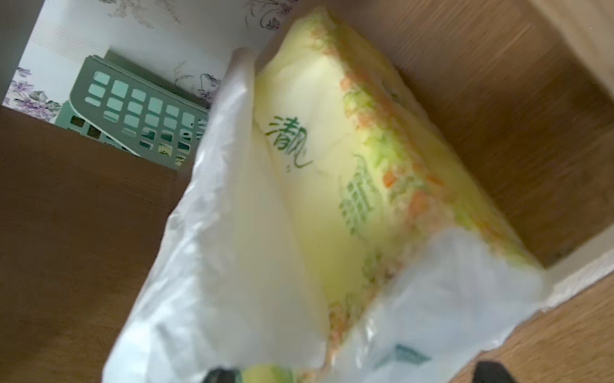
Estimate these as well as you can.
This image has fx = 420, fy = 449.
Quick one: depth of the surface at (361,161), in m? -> It's about 0.11 m away.
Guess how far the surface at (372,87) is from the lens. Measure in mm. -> The depth is 132 mm.
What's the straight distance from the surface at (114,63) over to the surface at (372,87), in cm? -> Close to 47 cm.
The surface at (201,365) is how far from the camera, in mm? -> Around 91 mm.
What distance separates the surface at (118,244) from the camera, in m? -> About 0.34 m.
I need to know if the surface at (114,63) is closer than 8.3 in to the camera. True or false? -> false
